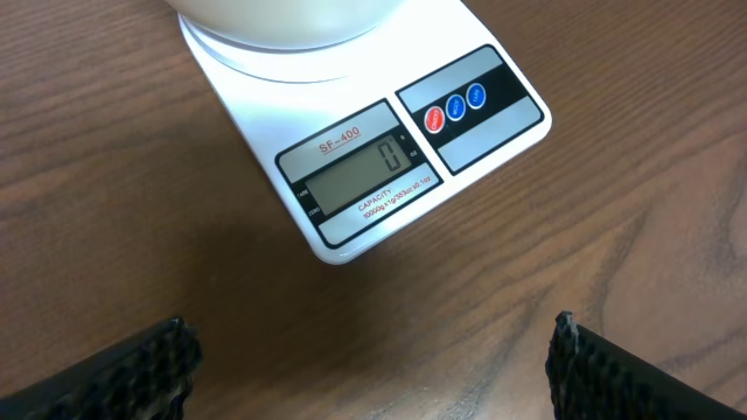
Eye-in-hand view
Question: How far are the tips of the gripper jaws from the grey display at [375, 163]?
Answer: ~11.2 cm

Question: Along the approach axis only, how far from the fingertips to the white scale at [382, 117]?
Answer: ~12.9 cm

